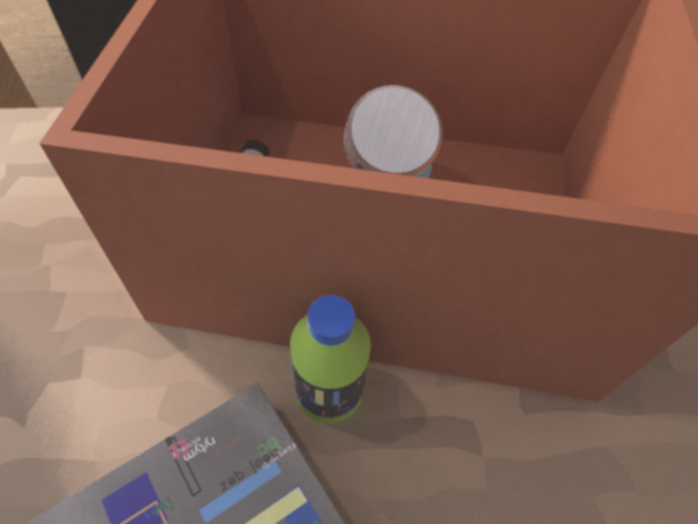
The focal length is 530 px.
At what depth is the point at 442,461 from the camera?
1.378 feet

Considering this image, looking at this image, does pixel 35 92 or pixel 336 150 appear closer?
pixel 336 150

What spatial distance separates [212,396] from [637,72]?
442 millimetres

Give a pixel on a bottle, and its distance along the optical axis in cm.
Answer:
(329, 360), 34.7 cm

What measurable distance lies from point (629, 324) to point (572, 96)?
0.291 m

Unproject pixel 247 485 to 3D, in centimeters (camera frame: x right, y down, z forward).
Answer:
(-7.0, 15.3, 35.7)

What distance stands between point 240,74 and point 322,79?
0.094 m

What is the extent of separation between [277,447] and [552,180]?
41.1 cm

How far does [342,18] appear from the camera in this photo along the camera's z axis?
0.514m

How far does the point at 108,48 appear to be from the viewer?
0.345 meters

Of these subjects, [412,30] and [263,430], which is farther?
[412,30]

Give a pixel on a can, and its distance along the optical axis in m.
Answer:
[393, 132], 0.465 m

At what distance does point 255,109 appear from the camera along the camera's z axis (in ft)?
2.045

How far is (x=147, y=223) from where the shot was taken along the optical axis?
1.126ft

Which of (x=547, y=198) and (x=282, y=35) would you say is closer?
(x=547, y=198)

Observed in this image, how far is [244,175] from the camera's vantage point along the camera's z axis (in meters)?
0.289

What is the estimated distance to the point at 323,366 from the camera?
1.147 ft

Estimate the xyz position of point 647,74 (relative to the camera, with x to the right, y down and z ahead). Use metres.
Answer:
(0.232, -0.147, 0.431)

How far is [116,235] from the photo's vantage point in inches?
14.22
